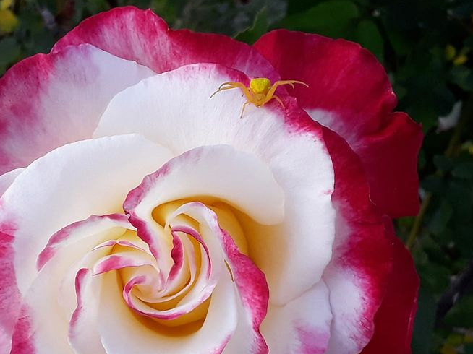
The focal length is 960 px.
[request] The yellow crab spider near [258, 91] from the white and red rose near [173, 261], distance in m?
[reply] 0.045 m
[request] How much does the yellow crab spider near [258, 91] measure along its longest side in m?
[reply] 0.022 m
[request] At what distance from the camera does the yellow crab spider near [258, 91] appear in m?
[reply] 0.217 m
